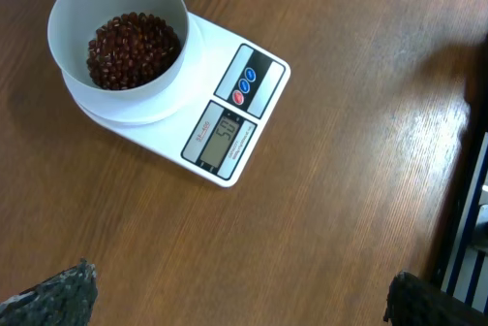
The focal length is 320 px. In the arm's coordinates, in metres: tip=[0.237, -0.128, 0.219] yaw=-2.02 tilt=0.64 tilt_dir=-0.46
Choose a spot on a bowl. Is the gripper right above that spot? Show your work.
Bowl: at (77, 17)
Going straight down, the gripper lands at: (244, 250)
Offset right in the picture: about -0.157 m
Offset up in the picture: about 0.211 m
Picture right, in the arm's axes = (cos(yaw), sin(yaw)) = (cos(-2.02), sin(-2.02)) = (-0.434, -0.901)
Picture up, in the arm's axes = (-sin(yaw), cos(yaw)) = (0.901, -0.434)
Move = offset right * picture right + offset up * picture up = -0.157 * (-0.434, -0.901) + 0.211 * (0.901, -0.434) = (0.258, 0.050) m
New position = tip + move = (0.237, -0.128) + (0.258, 0.050) = (0.495, -0.078) m
Distance to move = sqrt(0.258^2 + 0.050^2) = 0.263 m
Lined up (within 0.02 m)? 0.263 >= 0.02, so no
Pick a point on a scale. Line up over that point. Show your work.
Scale: at (198, 124)
Going straight down, the gripper lands at: (244, 250)
Offset right in the picture: about -0.047 m
Offset up in the picture: about 0.126 m
Picture right, in the arm's axes = (cos(yaw), sin(yaw)) = (cos(-2.02), sin(-2.02)) = (-0.434, -0.901)
Picture up, in the arm's axes = (-sin(yaw), cos(yaw)) = (0.901, -0.434)
Move = offset right * picture right + offset up * picture up = -0.047 * (-0.434, -0.901) + 0.126 * (0.901, -0.434) = (0.134, -0.012) m
New position = tip + move = (0.237, -0.128) + (0.134, -0.012) = (0.371, -0.140) m
Distance to move = sqrt(0.134^2 + (-0.012)^2) = 0.135 m
Lined up before the move (within 0.02 m)? 0.135 >= 0.02, so no
